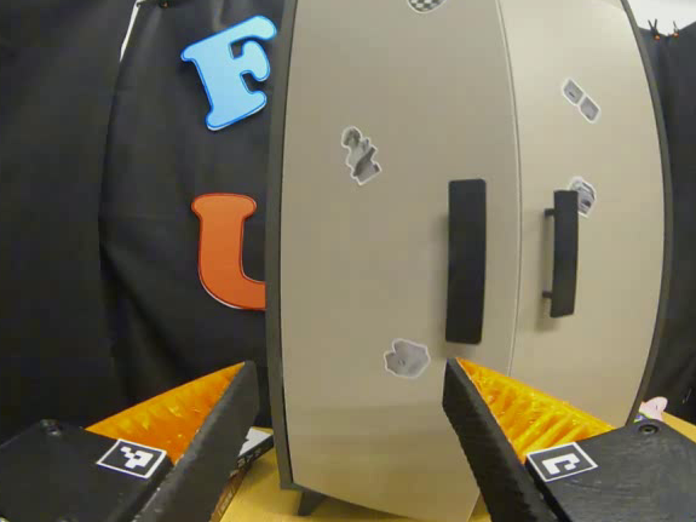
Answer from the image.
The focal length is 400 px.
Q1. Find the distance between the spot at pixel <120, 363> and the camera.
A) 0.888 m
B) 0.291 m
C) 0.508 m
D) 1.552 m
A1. A) 0.888 m

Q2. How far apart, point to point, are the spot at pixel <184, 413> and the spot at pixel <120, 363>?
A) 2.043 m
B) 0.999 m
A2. B) 0.999 m

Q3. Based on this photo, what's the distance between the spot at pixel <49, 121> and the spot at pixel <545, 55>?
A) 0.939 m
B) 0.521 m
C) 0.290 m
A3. A) 0.939 m

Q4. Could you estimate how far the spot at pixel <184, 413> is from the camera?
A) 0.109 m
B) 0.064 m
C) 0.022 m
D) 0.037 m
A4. A) 0.109 m

